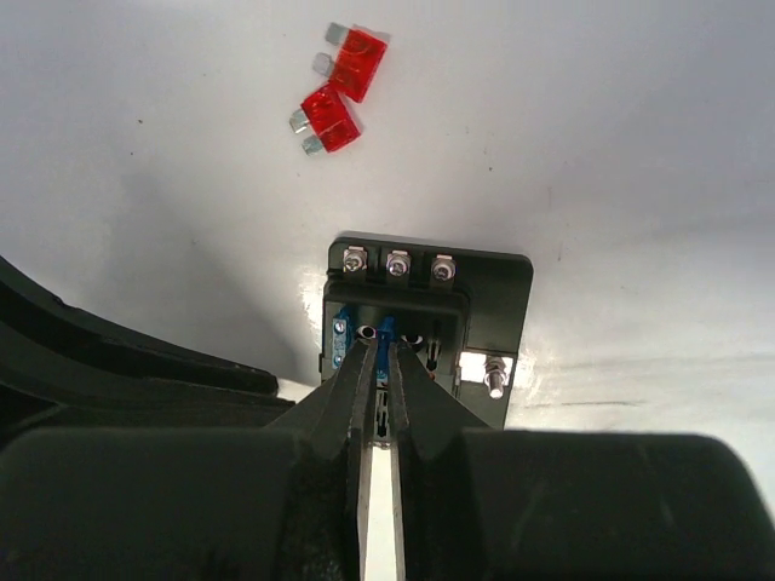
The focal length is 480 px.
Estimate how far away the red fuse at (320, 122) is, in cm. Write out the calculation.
True size ≈ 1.8 cm
Edge pixels: (307, 97), (336, 149)
Size in the image = √((336 − 307)² + (149 − 97)²) = 60 px
Distance from the camera = focal length × true size / size in the image = 480 × 1.8 / 60 = 14.4 cm
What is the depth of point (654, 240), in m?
0.15
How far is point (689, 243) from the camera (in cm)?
15.3
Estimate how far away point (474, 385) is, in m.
0.18
